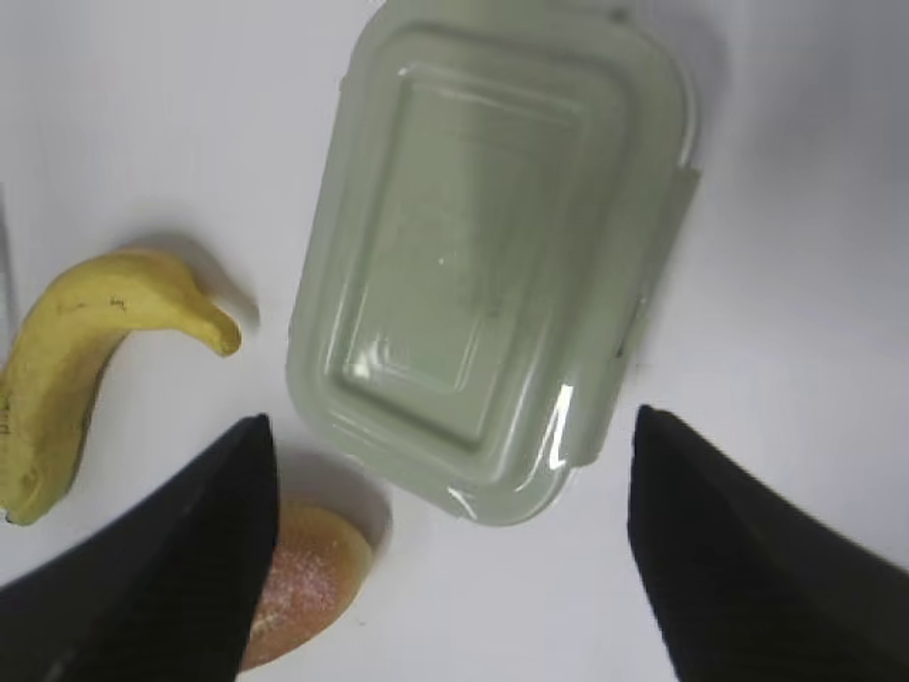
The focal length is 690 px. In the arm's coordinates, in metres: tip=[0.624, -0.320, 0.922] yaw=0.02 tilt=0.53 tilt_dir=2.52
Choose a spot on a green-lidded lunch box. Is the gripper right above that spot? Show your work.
Green-lidded lunch box: pixel (509, 183)
Going straight down, the gripper lands at: (557, 383)
Offset right in the image ~ -0.013 m
Offset up in the image ~ 0.051 m
Image right, in the arm's axes = (cos(yaw), sin(yaw)) = (cos(0.02), sin(0.02)) = (1.000, 0.020)
Image up, in the arm's axes = (-sin(yaw), cos(yaw)) = (-0.020, 1.000)
Move = offset right * image right + offset up * image up = -0.013 * (1.000, 0.020) + 0.051 * (-0.020, 1.000) = (-0.014, 0.051) m
New position = tip + move = (0.624, -0.320) + (-0.014, 0.051) = (0.610, -0.269) m
Length of the move = sqrt((-0.014)**2 + 0.051**2) = 0.053 m
Lined up (within 0.02 m)? 0.053 >= 0.02, so no
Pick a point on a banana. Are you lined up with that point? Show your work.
Banana: pixel (131, 290)
Going straight down, the gripper lands at: (557, 383)
Offset right in the image ~ -0.191 m
Offset up in the image ~ 0.015 m
Image right, in the arm's axes = (cos(yaw), sin(yaw)) = (cos(0.02), sin(0.02)) = (1.000, 0.020)
Image up, in the arm's axes = (-sin(yaw), cos(yaw)) = (-0.020, 1.000)
Move = offset right * image right + offset up * image up = -0.191 * (1.000, 0.020) + 0.015 * (-0.020, 1.000) = (-0.191, 0.011) m
New position = tip + move = (0.624, -0.320) + (-0.191, 0.011) = (0.433, -0.309) m
Length of the move = sqrt((-0.191)**2 + 0.011**2) = 0.191 m
Lined up (within 0.02 m)? 0.191 >= 0.02, so no
